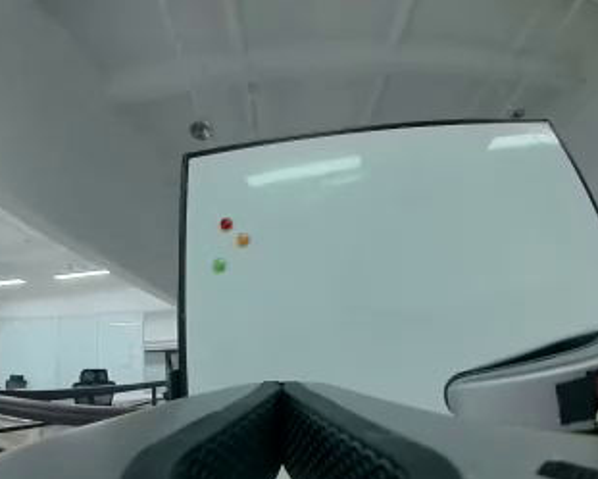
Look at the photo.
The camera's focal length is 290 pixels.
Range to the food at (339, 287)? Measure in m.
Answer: no food in view
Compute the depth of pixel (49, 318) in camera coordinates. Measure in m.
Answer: ~4.42 metres
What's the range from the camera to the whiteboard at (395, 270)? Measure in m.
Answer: ~0.62 metres
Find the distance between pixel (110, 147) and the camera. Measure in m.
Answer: ~2.33 metres
